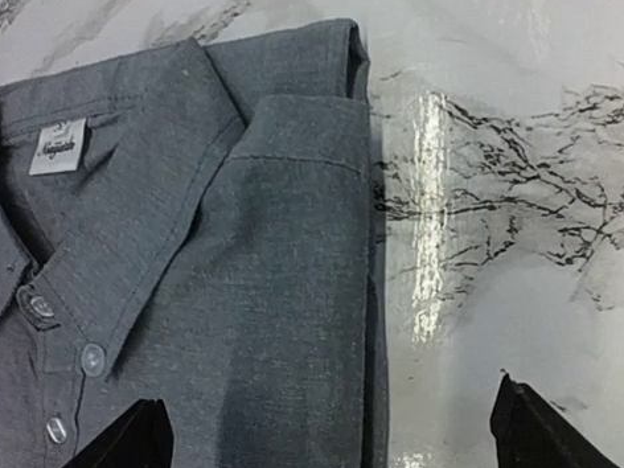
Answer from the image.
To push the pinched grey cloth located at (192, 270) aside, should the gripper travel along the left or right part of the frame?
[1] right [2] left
2
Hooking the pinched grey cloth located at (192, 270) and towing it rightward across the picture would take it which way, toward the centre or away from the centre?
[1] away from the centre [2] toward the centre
2
